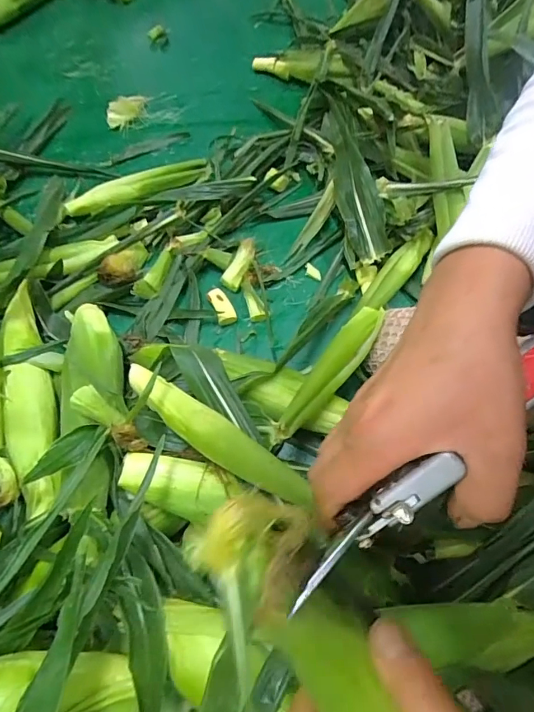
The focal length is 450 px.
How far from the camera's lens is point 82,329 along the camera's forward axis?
0.463 meters

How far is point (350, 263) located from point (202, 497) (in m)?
0.331

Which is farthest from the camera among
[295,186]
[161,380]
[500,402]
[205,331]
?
[295,186]

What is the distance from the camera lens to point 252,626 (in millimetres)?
179

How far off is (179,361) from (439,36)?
603mm

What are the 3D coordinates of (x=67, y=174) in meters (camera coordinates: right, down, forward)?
(-0.305, -0.277, 0.689)

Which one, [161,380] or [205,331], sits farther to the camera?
[205,331]

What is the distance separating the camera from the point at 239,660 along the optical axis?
0.562ft

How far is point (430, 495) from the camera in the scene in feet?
0.632

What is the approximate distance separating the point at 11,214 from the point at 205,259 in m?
0.286

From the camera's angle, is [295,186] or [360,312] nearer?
[360,312]

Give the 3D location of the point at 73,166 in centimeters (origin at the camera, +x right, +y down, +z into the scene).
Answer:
(-29.6, -28.8, 68.6)

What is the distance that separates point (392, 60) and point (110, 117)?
0.437 meters

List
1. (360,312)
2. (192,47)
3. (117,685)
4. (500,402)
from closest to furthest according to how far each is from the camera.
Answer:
(500,402), (117,685), (360,312), (192,47)

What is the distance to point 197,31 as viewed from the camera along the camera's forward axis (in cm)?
90.8

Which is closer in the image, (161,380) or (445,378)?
(445,378)

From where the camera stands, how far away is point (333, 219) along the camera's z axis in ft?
1.961

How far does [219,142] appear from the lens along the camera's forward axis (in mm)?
663

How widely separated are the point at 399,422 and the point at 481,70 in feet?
1.785

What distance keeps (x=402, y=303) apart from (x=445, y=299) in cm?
34.9

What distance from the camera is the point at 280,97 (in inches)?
29.21

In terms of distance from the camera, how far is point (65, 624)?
282 millimetres

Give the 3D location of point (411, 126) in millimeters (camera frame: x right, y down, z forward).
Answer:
(187, -297, 587)
